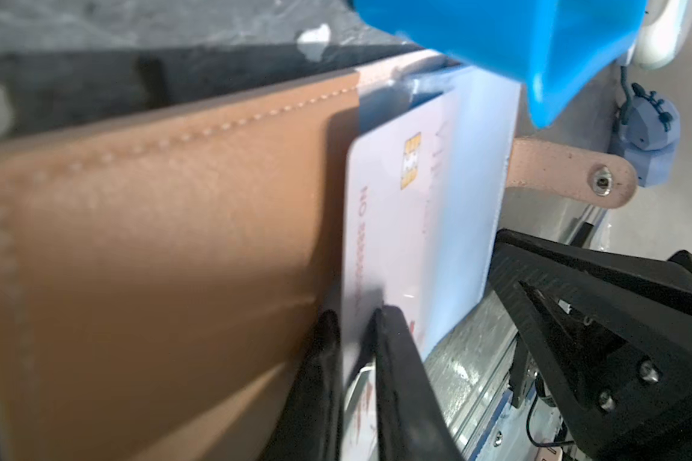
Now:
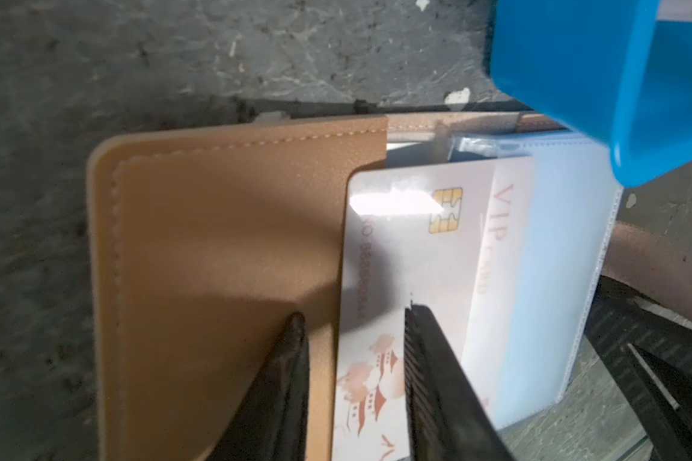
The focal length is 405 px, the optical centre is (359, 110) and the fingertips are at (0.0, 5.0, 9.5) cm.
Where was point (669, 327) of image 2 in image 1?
[550, 263]
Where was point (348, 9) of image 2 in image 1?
out of view
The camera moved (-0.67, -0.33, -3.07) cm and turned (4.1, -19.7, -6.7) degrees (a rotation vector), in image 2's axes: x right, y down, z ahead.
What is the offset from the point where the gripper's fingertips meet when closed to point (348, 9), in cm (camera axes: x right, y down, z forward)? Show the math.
Match in image 1: out of view, so can't triangulate
Estimated depth ≈ 8.5 cm
Right of the camera = (x − centre x) × depth ÷ focal length = (348 − 359) × 8.5 ÷ 405 = -0.2 cm
Down from the camera = (y − centre y) × depth ÷ focal length = (9 − 110) × 8.5 ÷ 405 = -2.1 cm
From the fingertips = (right, down, depth) − fingertips = (-0.2, -2.1, 8.5) − (0.0, 5.0, 9.5) = (-0.2, -7.1, -1.0) cm
Between the fingers? no
